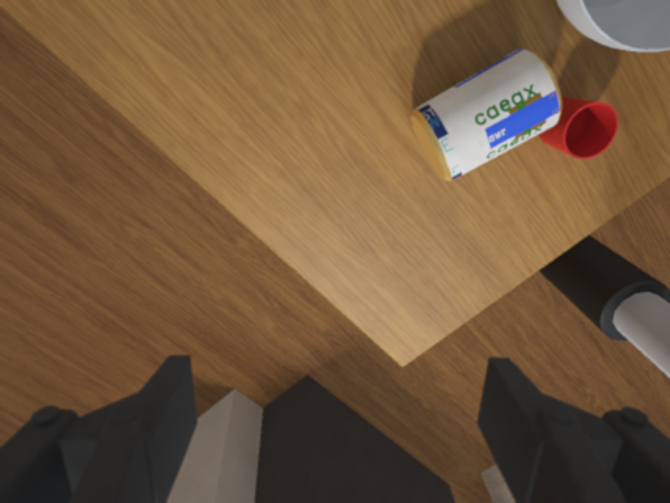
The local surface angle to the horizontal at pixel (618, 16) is 50 deg.
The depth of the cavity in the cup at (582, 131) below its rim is 5cm.
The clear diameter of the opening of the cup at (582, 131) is 5cm.
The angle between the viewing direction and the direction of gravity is 27 deg.
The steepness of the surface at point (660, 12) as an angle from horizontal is 60 deg.
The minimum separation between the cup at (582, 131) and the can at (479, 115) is 1cm.
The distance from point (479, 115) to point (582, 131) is 15cm.
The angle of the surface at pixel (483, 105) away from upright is 57 deg.
